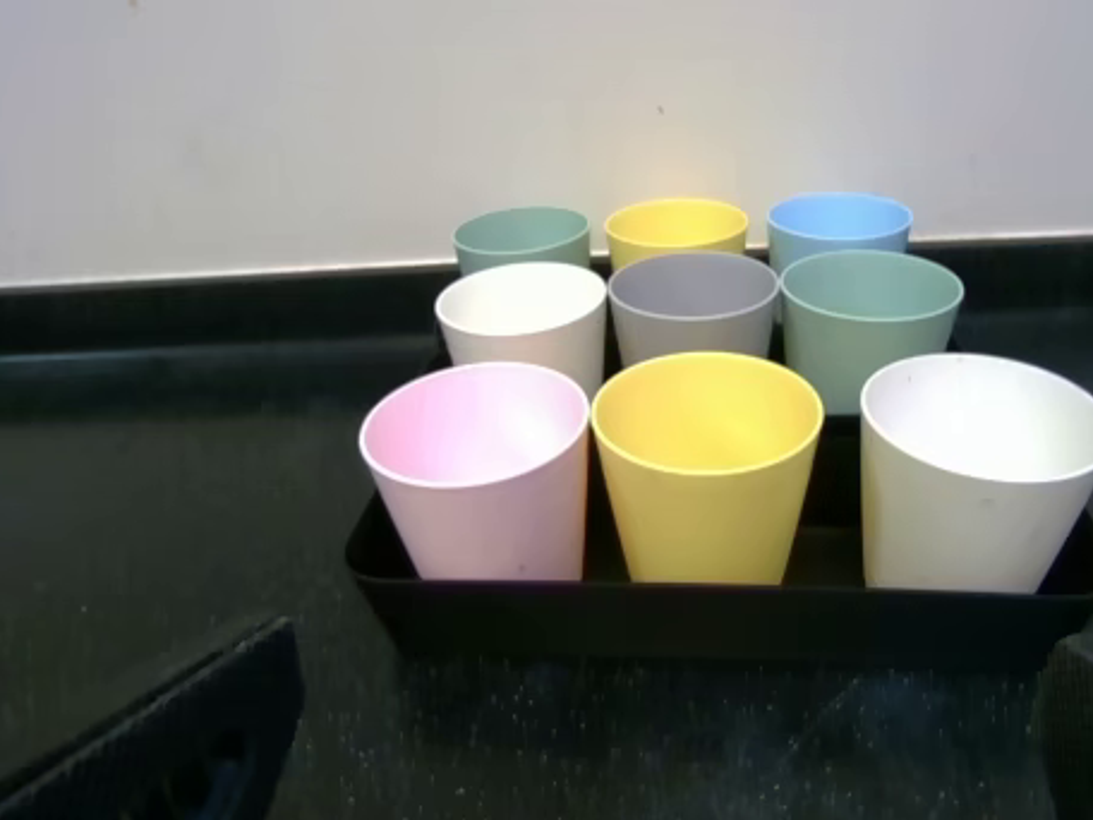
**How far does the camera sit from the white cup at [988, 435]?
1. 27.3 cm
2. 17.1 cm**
1.

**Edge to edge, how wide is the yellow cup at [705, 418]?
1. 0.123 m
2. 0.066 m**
2.

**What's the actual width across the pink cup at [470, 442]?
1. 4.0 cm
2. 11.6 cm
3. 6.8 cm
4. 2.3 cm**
3.

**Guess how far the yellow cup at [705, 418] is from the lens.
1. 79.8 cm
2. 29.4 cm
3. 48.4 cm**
2.

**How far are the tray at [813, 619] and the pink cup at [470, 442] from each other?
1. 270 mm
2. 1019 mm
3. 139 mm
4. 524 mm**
3.

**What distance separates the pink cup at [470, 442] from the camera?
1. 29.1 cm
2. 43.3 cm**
1.

